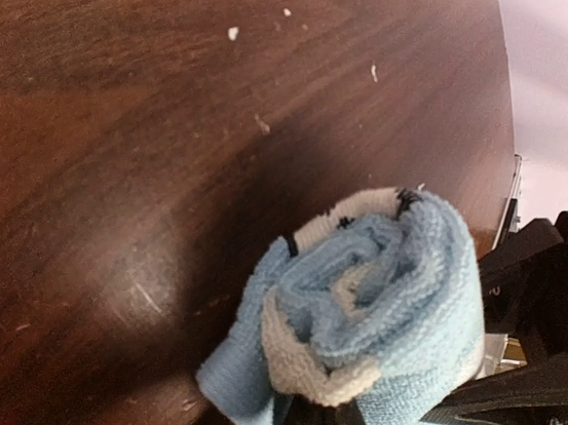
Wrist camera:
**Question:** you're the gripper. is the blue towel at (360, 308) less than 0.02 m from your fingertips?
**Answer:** No

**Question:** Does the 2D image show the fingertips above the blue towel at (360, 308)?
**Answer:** No

